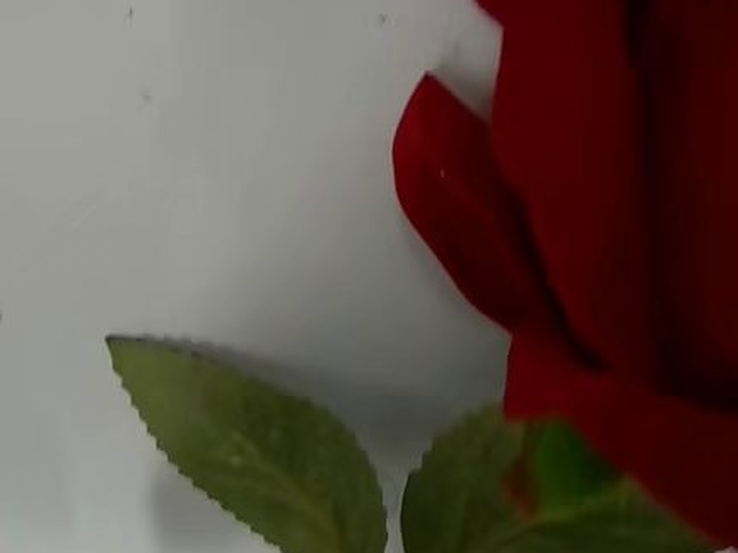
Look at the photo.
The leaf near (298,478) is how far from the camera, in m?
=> 0.097 metres
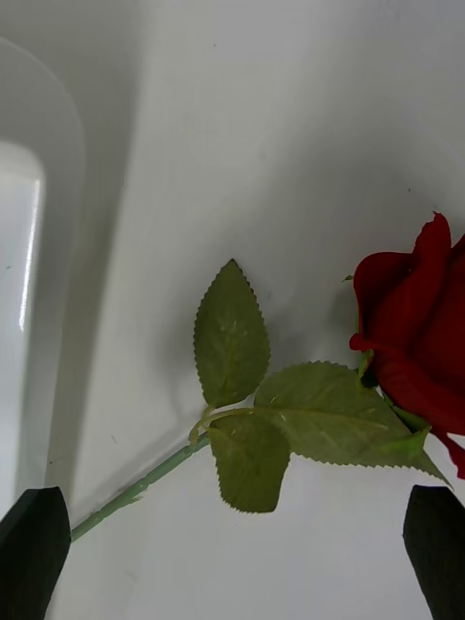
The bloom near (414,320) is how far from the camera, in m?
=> 0.108 metres
